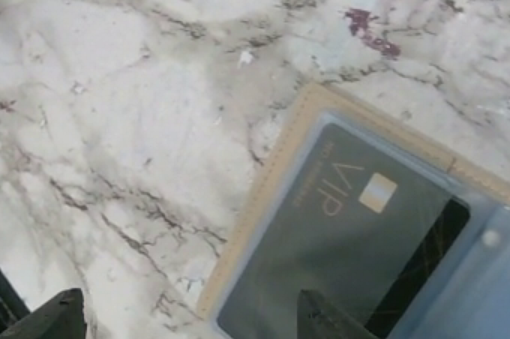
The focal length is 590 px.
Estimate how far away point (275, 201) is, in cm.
20.7
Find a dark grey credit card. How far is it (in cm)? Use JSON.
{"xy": [362, 228], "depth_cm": 19.1}
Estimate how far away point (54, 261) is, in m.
0.30
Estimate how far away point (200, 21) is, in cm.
24.2
